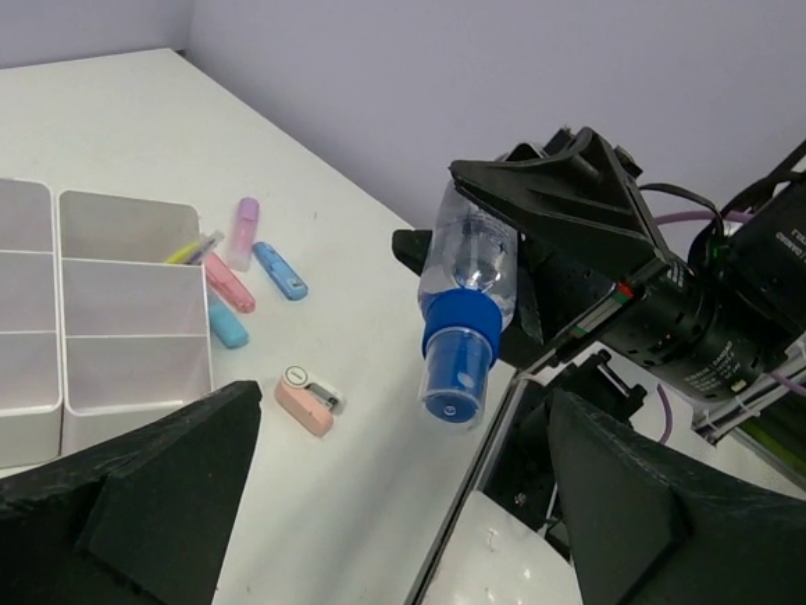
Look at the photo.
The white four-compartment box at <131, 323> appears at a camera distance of 0.434 metres.
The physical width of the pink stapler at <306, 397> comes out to 0.041 metres.
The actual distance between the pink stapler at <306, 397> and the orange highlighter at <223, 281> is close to 0.162 metres.
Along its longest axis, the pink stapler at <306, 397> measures 0.059 metres.
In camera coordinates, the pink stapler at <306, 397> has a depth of 0.497 metres.
